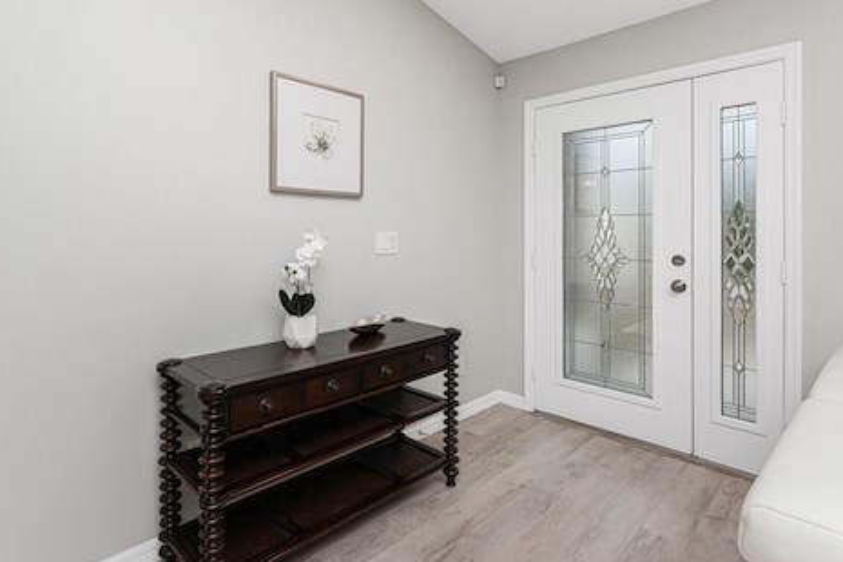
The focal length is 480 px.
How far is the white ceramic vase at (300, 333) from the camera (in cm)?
200.0
